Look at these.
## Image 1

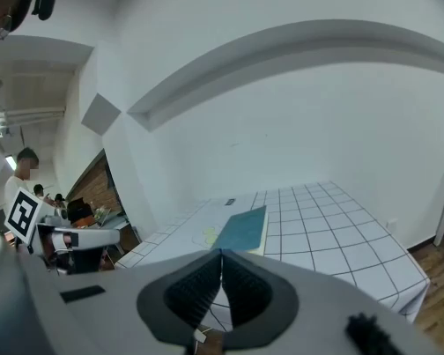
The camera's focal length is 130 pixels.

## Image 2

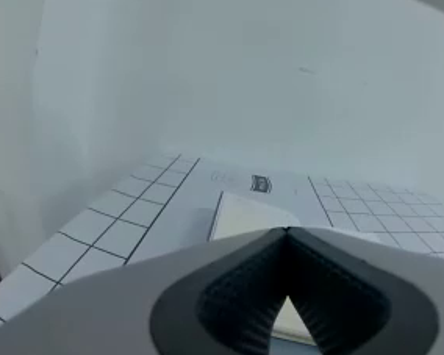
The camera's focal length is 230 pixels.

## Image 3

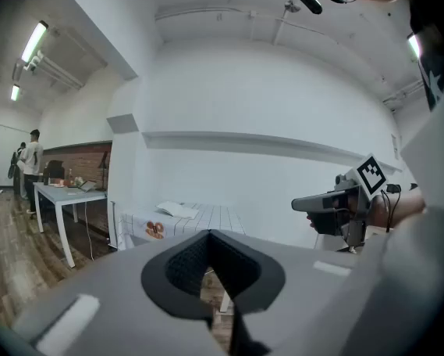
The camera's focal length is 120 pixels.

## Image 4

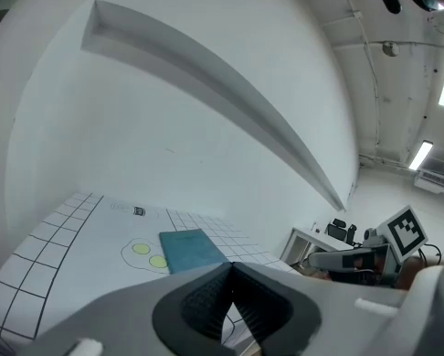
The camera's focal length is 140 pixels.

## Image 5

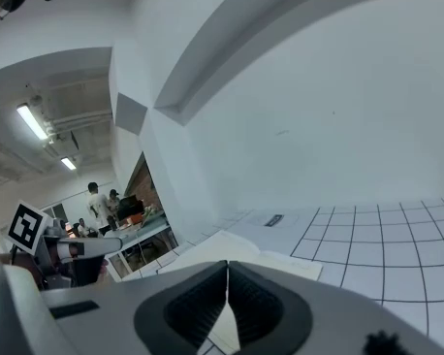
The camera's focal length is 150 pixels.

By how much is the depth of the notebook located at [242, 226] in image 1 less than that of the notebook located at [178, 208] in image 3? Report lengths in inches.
19.8

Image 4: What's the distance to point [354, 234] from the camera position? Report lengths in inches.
114.7

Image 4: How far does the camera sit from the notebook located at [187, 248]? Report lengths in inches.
14.0

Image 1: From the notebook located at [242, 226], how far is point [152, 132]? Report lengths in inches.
35.6

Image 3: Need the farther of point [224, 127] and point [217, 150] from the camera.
point [217, 150]

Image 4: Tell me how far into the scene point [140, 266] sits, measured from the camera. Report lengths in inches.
9.6

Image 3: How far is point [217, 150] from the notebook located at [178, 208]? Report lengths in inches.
28.3

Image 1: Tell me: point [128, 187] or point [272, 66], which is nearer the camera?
point [272, 66]

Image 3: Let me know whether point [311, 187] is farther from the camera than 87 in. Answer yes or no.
no

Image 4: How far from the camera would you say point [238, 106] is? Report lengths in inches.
31.4

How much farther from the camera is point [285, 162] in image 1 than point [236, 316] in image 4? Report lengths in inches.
17.9

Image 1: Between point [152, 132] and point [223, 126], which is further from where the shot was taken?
point [152, 132]

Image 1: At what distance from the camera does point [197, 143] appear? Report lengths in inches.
31.0

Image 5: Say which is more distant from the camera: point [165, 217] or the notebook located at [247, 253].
point [165, 217]

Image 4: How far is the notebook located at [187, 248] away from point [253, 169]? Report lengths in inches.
28.8

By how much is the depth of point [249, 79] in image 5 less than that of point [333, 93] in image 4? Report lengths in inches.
25.2

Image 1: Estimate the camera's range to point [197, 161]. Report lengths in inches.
32.2

